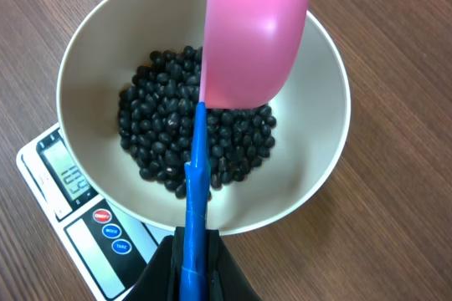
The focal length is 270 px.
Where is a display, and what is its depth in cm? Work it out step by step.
Pixel: (74, 182)
Endpoints: (50, 146), (80, 194)
Span in the image = sqrt((80 - 50)^2 + (194 - 146)^2) = 57 px
True span: about 4.9 cm
Distance from the camera = focal length * true span / span in the image = 270 * 4.9 / 57 = 23.2 cm
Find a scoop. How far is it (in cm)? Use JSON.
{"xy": [254, 28], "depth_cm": 10.5}
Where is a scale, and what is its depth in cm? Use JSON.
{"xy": [110, 242], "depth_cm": 20.9}
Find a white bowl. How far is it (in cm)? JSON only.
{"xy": [131, 28], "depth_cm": 18.9}
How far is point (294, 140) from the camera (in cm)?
19.4
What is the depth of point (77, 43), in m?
0.16
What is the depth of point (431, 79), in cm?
27.8
